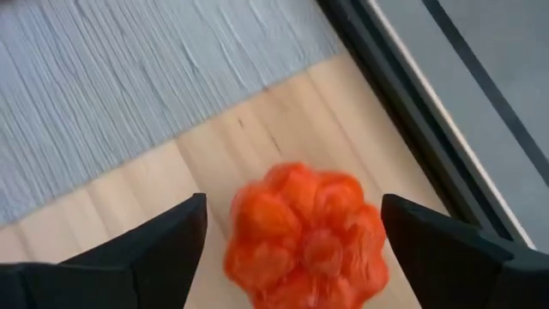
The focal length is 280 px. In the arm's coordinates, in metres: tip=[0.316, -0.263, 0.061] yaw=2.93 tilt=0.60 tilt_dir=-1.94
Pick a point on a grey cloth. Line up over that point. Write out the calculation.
Grey cloth: at (123, 69)
Where the gripper would land: (295, 205)
Gap right in the picture ≈ -0.099 m
Gap up in the picture ≈ 0.084 m
Picture right, in the arm's axes = (cos(yaw), sin(yaw)) = (cos(2.93), sin(2.93)) = (-0.978, 0.210)
Picture up, in the arm's axes = (-sin(yaw), cos(yaw)) = (-0.210, -0.978)
Move = gap right * picture right + gap up * picture up = -0.099 * (-0.978, 0.210) + 0.084 * (-0.210, -0.978) = (0.079, -0.103) m
Target = tip + move = (0.316, -0.263) + (0.079, -0.103) = (0.395, -0.366) m
Distance to move = sqrt(0.079^2 + (-0.103)^2) = 0.130 m
Lined up already (within 0.02 m)? 0.130 >= 0.02, so no
